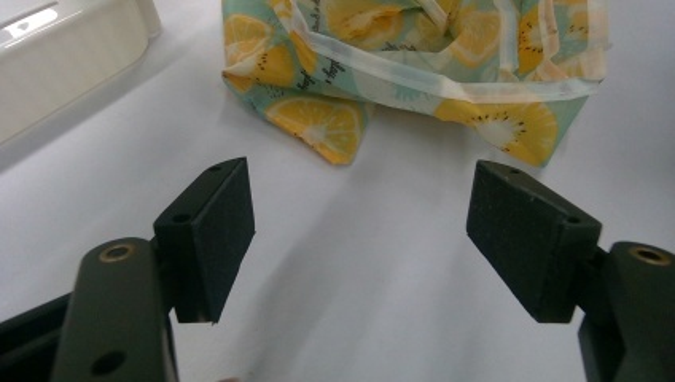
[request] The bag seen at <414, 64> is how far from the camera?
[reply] Depth: 0.141 meters.
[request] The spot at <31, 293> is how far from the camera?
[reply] Depth: 0.131 meters.
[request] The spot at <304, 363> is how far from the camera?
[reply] Depth: 0.129 meters.
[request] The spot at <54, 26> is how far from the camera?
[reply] Depth: 0.142 meters.
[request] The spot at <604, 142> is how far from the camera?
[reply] Depth: 0.200 meters.
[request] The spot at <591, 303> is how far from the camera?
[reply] Depth: 0.069 meters.
